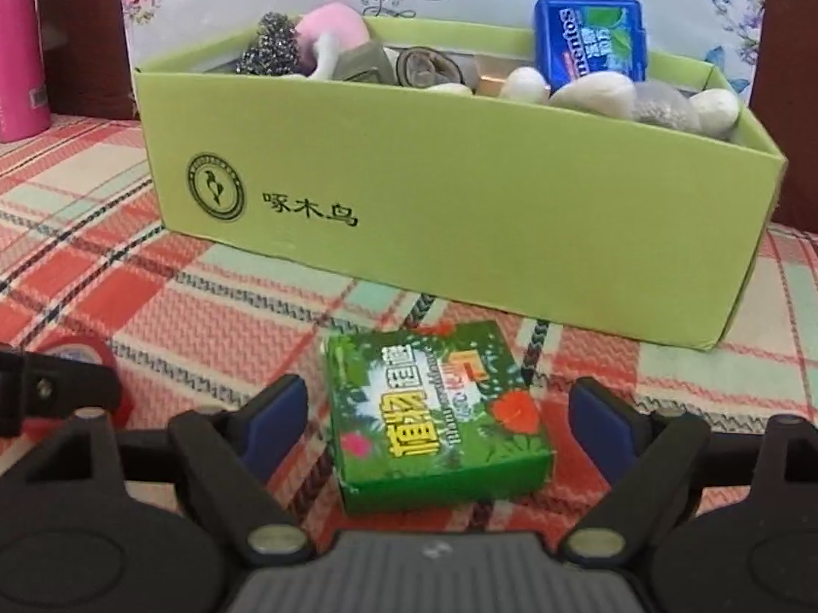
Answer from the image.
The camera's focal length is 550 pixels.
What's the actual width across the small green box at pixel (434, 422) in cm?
6.1 cm, roughly.
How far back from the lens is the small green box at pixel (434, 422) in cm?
It's roughly 14.9 cm from the lens.
